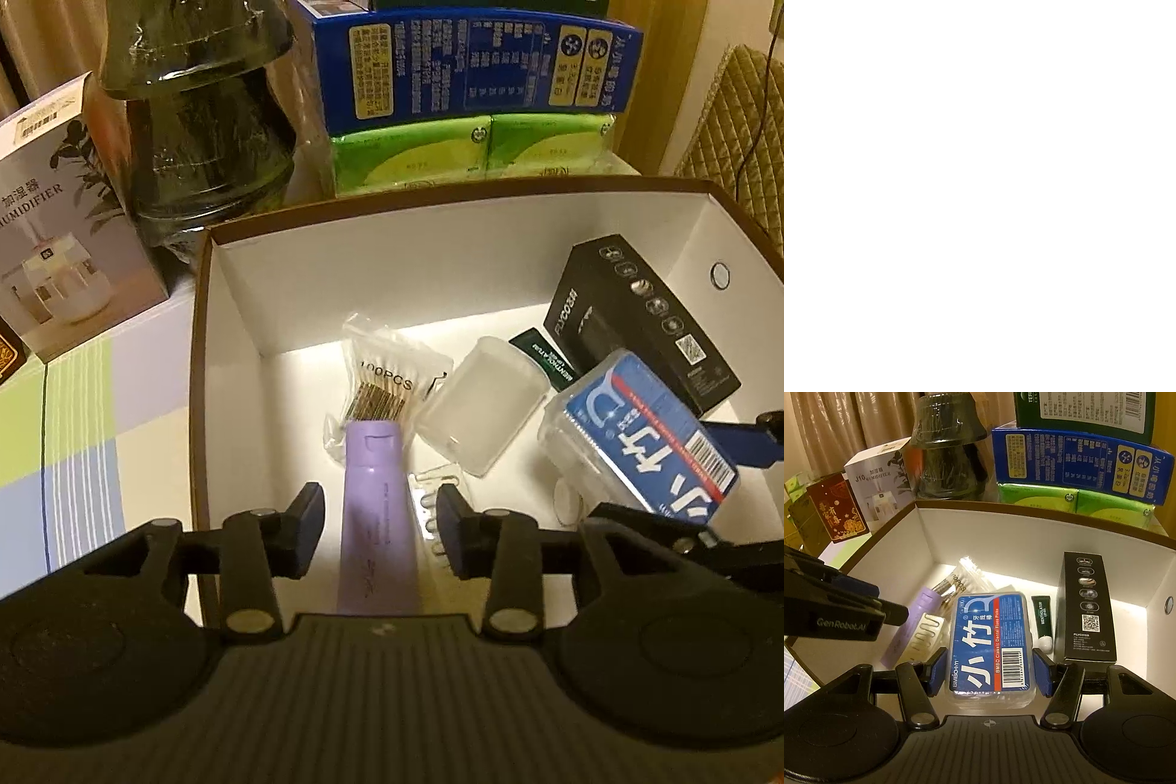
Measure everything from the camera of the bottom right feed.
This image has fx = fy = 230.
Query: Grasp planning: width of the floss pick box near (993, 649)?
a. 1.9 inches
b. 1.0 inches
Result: a.
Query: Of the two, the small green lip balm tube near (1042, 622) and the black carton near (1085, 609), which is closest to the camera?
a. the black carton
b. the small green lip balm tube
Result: a.
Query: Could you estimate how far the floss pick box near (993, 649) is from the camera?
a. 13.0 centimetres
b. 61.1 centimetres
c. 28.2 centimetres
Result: a.
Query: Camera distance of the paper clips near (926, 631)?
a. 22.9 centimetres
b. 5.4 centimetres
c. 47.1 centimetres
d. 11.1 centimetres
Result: a.
